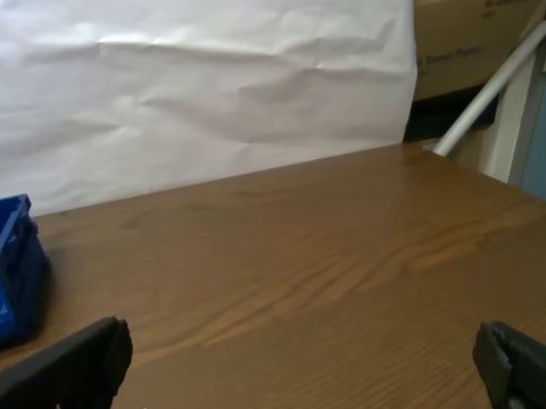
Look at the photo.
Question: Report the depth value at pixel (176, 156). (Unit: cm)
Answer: 59.0 cm

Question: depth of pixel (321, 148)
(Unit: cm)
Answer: 67.0 cm

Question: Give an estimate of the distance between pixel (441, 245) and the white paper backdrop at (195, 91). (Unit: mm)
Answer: 399 mm

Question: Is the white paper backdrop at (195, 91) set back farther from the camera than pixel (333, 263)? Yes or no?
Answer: yes

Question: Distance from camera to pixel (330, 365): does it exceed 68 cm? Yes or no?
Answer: no

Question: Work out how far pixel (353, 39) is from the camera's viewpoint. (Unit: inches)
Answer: 23.4 in

